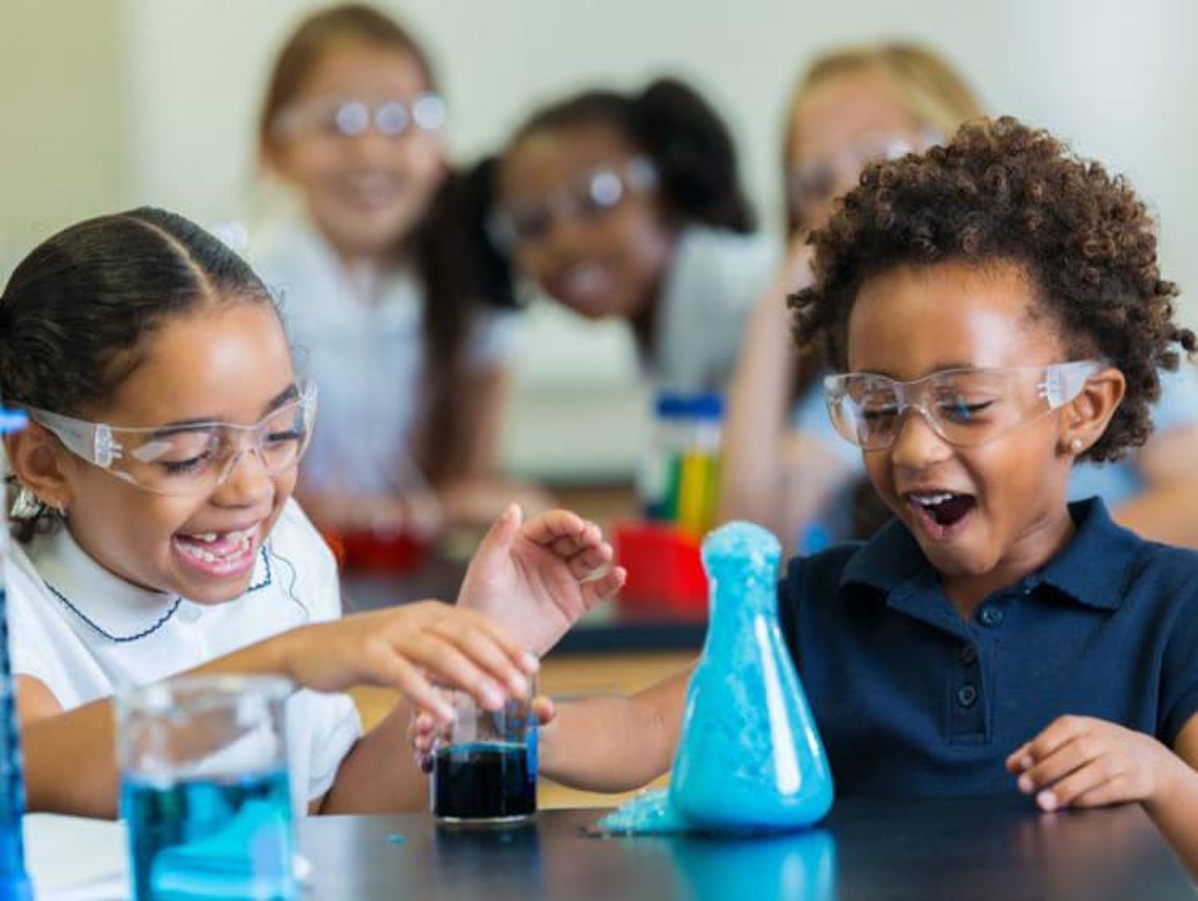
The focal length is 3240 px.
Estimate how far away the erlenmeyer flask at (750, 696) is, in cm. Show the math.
Endpoints: (748, 522), (746, 832)
Real size ≈ 14.7 cm
Size in pixels = sqrt((748 - 746)^2 + (832 - 522)^2) = 310 px
Distance from the camera = focal length * real size / size in pixels = 3240 * 14.7 / 310 = 153.6 cm
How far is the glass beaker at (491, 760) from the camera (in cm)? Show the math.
Endpoints: (466, 696), (466, 824)
Real size ≈ 6.2 cm
Size in pixels = 824 - 696 = 128 px
Distance from the camera = focal length * real size / size in pixels = 3240 * 6.2 / 128 = 156.9 cm
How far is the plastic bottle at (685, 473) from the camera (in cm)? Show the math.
Endpoints: (700, 392), (688, 533)
Real size ≈ 13.9 cm
Size in pixels = sqrt((700 - 688)^2 + (533 - 392)^2) = 142 px
Distance from the camera = focal length * real size / size in pixels = 3240 * 13.9 / 142 = 317.2 cm
